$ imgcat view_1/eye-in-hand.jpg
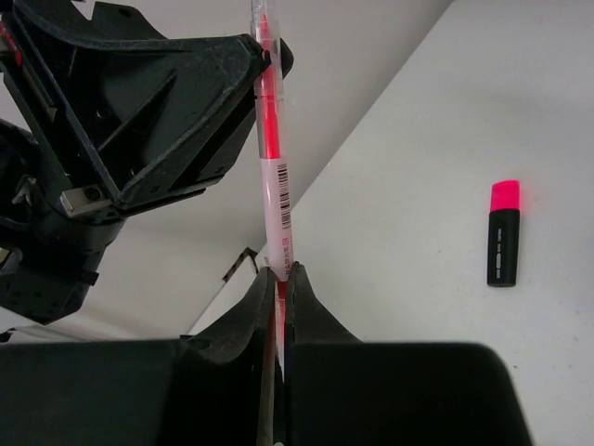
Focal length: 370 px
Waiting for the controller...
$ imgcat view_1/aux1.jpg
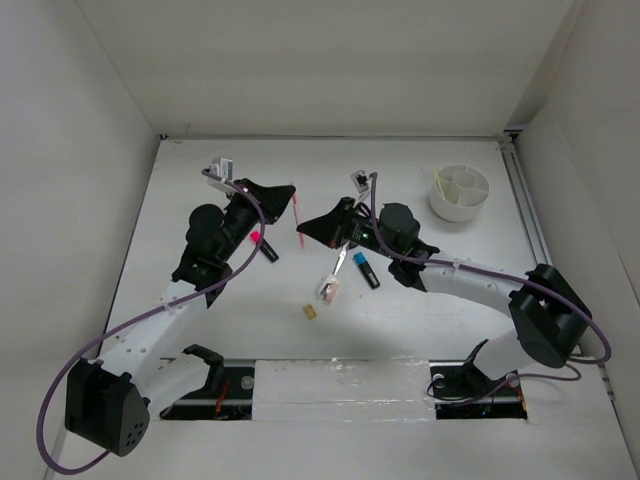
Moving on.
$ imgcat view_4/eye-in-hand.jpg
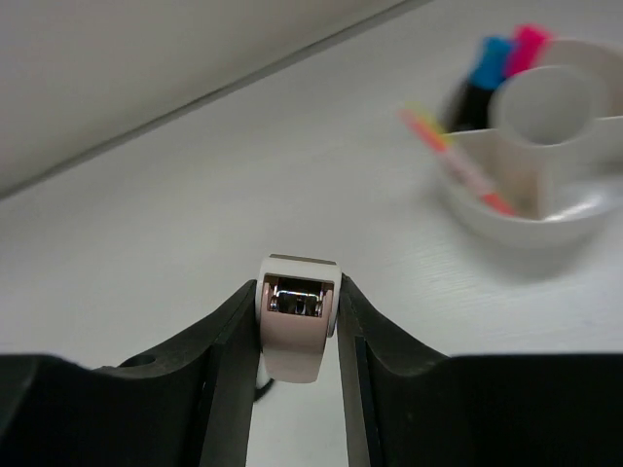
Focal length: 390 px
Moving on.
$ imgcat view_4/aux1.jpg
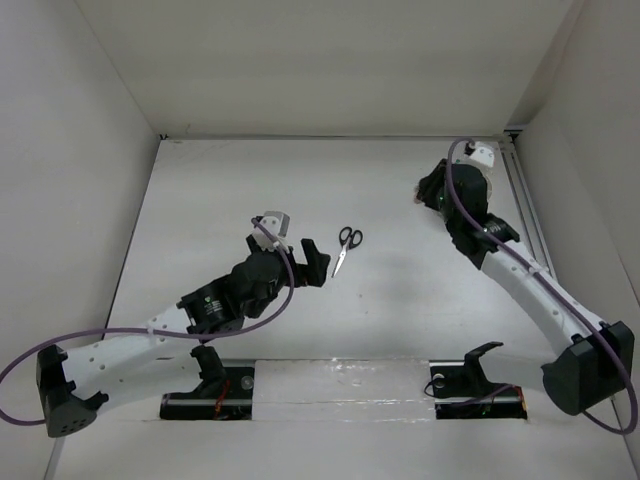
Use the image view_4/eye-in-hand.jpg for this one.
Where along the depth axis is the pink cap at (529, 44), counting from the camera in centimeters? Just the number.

27.8

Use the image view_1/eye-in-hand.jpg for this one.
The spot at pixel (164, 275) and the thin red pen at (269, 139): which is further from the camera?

spot at pixel (164, 275)

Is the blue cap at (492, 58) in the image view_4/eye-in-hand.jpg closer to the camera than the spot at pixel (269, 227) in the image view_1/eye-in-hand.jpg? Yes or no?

No.

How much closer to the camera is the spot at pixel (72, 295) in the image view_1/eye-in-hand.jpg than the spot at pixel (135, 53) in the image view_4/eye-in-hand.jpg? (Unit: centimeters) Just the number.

22.8

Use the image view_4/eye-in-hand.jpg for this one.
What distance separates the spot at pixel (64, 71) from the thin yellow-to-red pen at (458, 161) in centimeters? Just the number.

50.2

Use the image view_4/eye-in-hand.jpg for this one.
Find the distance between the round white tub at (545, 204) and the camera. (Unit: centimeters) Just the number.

27.5

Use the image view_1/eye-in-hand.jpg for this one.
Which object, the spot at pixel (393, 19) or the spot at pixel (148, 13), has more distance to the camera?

spot at pixel (393, 19)

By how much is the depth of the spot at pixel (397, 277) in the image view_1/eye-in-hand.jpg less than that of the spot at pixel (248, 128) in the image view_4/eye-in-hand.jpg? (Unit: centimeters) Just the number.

8.0

